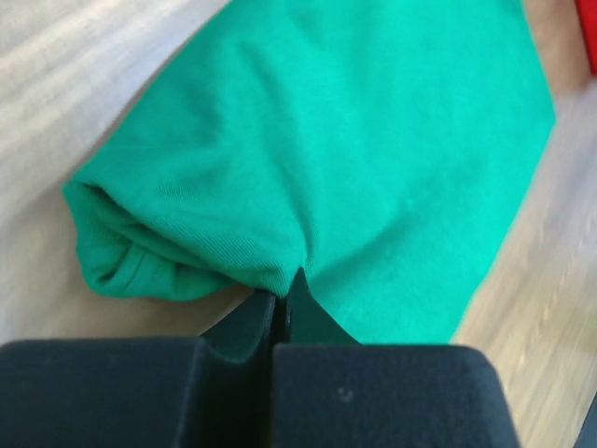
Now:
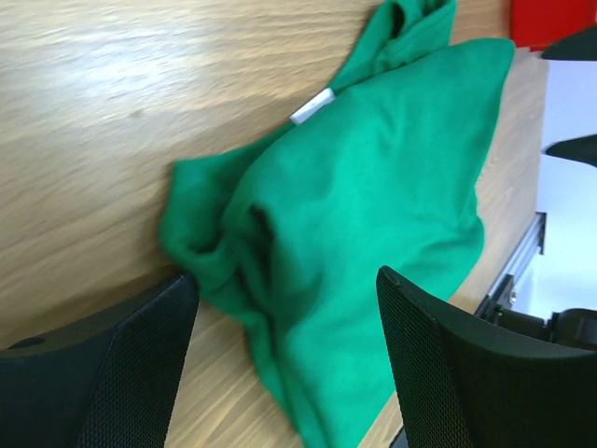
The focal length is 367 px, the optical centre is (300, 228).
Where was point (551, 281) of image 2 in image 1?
out of view
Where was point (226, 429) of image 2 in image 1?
out of view
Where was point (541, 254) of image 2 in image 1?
out of view
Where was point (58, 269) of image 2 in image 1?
out of view
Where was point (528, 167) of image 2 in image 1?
out of view
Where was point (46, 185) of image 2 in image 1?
out of view
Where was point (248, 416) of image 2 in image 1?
out of view
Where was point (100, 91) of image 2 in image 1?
out of view
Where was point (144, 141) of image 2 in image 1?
out of view
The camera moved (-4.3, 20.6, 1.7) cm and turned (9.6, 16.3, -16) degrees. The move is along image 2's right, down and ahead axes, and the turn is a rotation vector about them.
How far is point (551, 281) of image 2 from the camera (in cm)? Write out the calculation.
Match in image 1: out of view, so can't triangulate
Depth ~ 74.3 cm
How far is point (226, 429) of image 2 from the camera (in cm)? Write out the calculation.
Match in image 1: out of view, so can't triangulate
Depth ~ 18.1 cm
